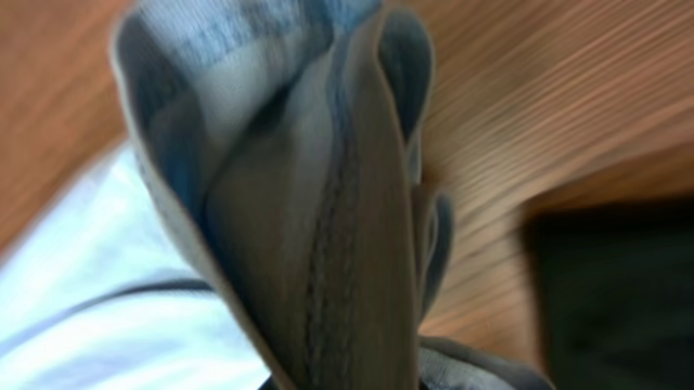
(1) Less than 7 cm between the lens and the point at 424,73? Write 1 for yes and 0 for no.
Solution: 0
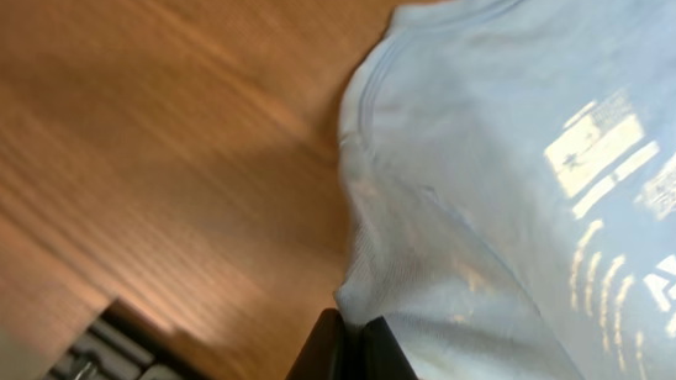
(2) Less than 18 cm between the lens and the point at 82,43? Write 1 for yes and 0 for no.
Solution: 0
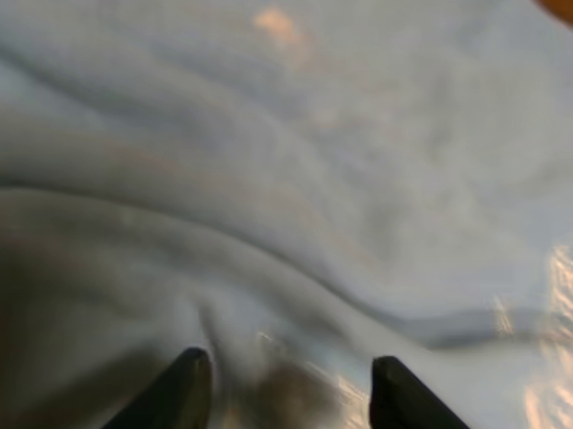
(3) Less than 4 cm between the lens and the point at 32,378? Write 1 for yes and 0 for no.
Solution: 0
